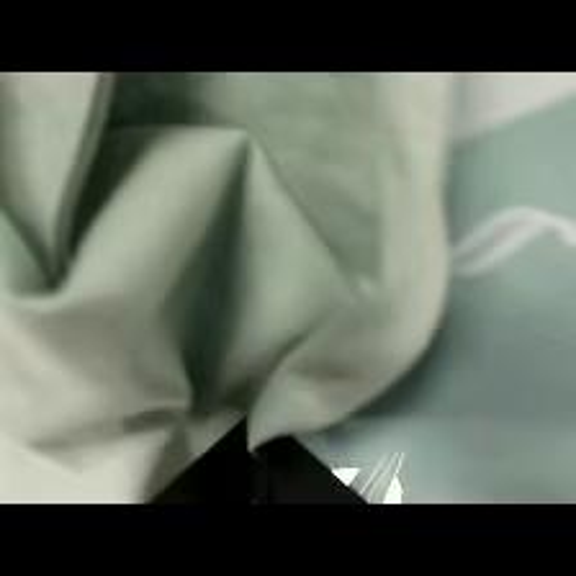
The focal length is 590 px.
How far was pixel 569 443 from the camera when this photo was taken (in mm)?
135

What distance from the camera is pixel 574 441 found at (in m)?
0.134
